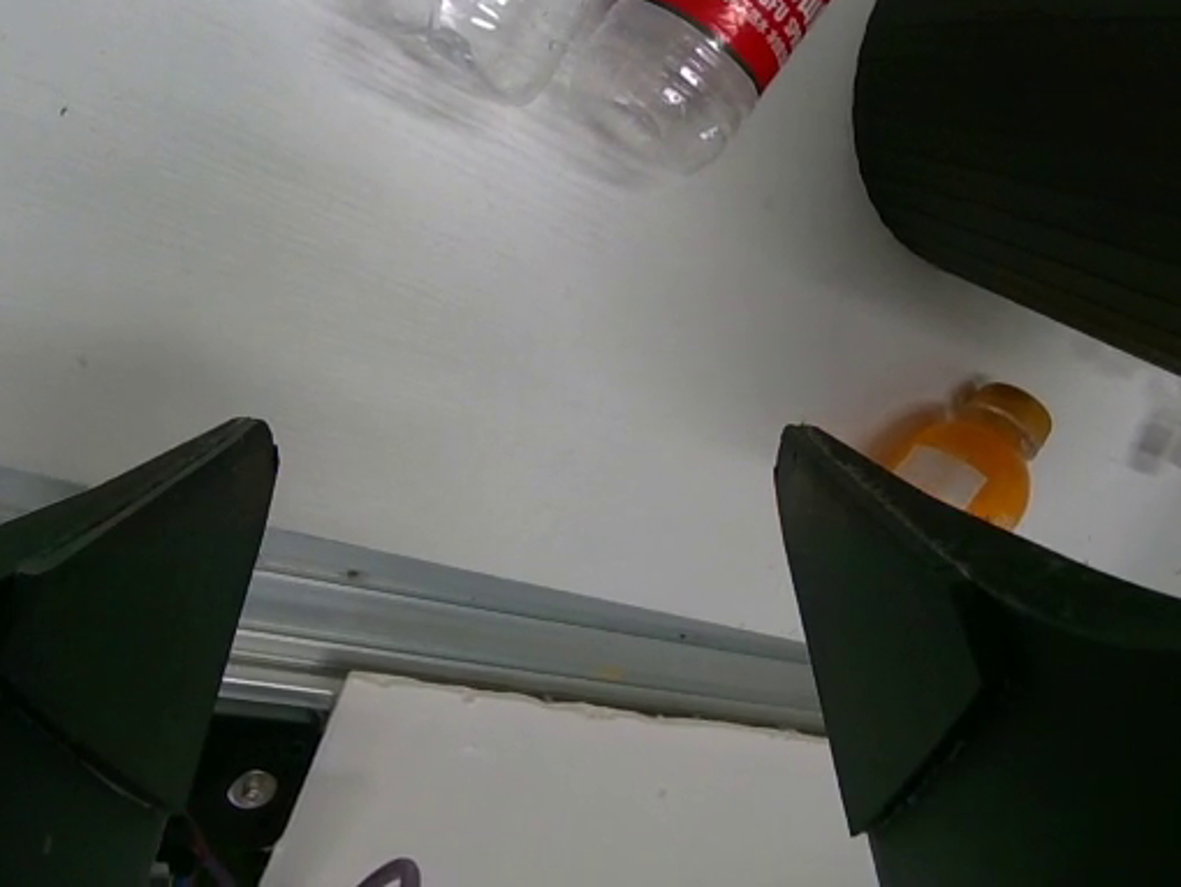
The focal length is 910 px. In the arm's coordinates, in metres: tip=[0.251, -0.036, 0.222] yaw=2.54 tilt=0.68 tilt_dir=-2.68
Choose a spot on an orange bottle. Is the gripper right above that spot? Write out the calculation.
Orange bottle: pixel (969, 459)
Spot straight below the gripper: (333, 228)
Gap right in the picture: about 0.279 m
Gap up in the picture: about -0.120 m
Picture right, in the arm's axes = (cos(yaw), sin(yaw)) = (cos(2.54), sin(2.54)) = (-0.824, 0.566)
Picture up, in the arm's axes = (-sin(yaw), cos(yaw)) = (-0.566, -0.824)
Move = gap right * picture right + gap up * picture up = 0.279 * (-0.824, 0.566) + (-0.120) * (-0.566, -0.824) = (-0.162, 0.257) m
Target = tip + move = (0.251, -0.036) + (-0.162, 0.257) = (0.089, 0.221) m
Length of the move = sqrt((-0.162)^2 + 0.257^2) = 0.304 m
Lined up (within 0.02 m)? 0.304 >= 0.02, so no
